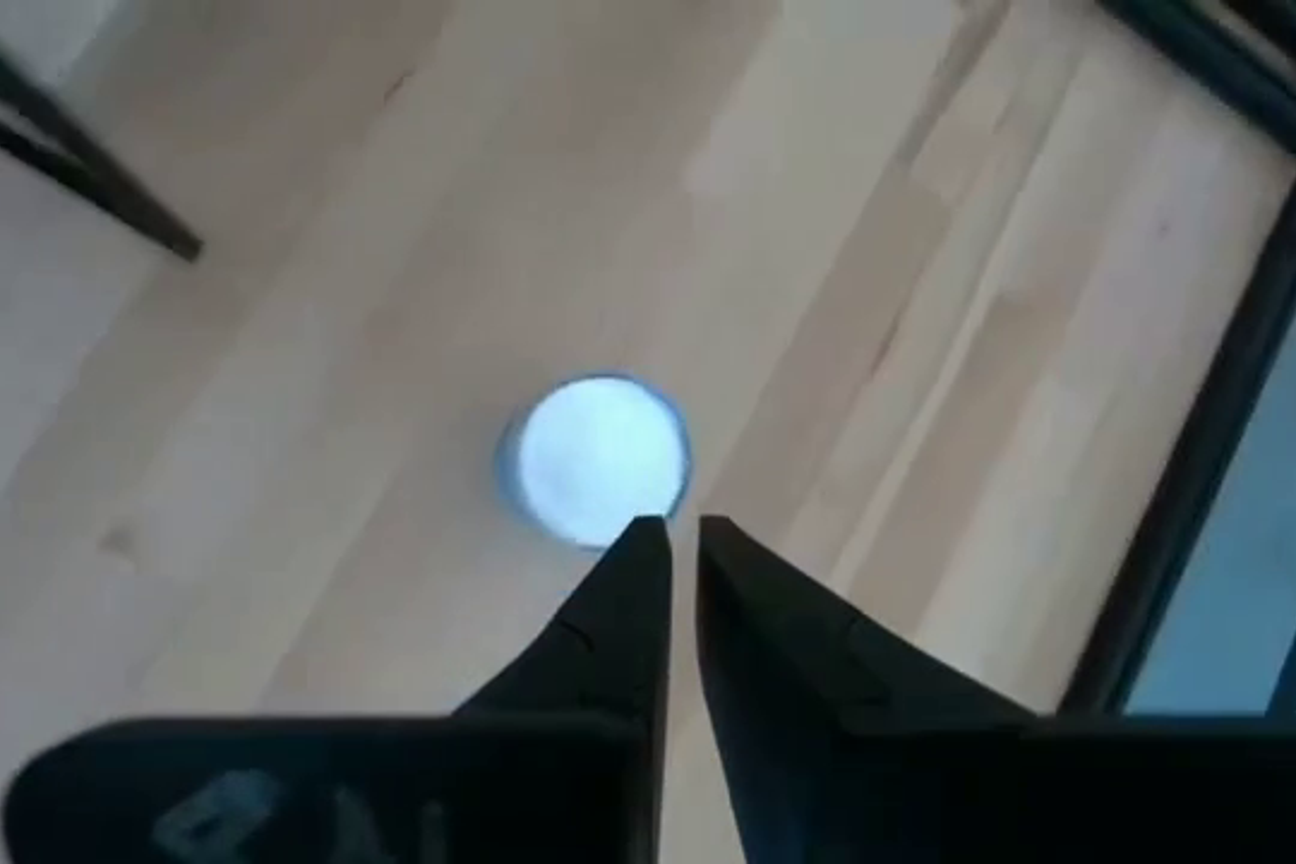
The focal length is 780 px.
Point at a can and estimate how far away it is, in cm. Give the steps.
Position in the image: (596, 457)
Opposite edges: (537, 524), (663, 398)
Size in the image = √((663 - 537)² + (524 - 398)²) = 178 px
True size ≈ 6.6 cm
Distance = focal length · true size / size in the image = 780 · 6.6 / 178 = 28.9 cm
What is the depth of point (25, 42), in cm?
35.0
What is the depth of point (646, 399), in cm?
29.2
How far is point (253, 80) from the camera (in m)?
0.367
